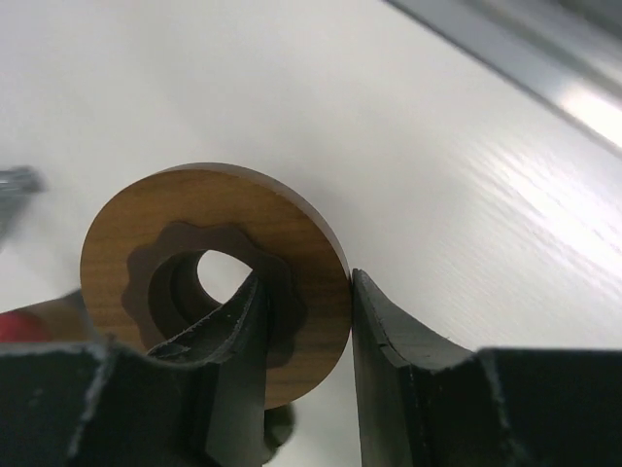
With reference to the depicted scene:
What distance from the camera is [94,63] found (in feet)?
1.195

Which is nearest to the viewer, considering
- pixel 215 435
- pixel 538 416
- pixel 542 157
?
pixel 538 416

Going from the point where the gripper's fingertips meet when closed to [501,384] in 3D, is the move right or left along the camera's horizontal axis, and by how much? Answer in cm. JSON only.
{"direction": "right", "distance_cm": 1.9}

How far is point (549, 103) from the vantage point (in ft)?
0.779

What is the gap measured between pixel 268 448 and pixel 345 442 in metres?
0.062

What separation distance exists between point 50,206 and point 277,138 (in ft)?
0.920

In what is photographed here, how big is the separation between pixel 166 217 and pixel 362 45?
0.701 ft

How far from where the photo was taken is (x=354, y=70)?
27.5cm

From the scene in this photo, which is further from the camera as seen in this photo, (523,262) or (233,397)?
(523,262)

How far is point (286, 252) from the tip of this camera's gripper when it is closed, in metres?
0.028

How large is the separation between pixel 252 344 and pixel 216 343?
0.019 m

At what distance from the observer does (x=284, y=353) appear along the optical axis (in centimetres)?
13.8

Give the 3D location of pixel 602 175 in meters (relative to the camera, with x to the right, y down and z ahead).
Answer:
(0.175, -0.037, 0.230)

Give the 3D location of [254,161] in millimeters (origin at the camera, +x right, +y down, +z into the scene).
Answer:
(-50, -61, 311)

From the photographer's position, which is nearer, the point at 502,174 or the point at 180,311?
the point at 180,311

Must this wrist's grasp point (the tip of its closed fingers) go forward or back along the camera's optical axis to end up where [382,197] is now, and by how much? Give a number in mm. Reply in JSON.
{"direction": "forward", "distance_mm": 128}

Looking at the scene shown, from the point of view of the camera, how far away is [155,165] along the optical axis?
349 millimetres

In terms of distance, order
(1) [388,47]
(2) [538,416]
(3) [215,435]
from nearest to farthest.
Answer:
(2) [538,416] < (3) [215,435] < (1) [388,47]

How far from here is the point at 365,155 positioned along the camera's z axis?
10.96 inches

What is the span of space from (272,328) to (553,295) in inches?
7.98

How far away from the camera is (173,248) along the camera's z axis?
0.417ft

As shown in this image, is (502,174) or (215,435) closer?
(215,435)

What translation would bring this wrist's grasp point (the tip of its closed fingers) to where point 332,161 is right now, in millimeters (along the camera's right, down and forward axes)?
(14, -73, 138)

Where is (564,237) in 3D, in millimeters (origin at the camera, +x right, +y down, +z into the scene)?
(158, 1, 239)

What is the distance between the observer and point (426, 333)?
3.42 inches

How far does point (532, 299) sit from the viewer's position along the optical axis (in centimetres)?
24.9

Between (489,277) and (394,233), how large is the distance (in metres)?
0.071
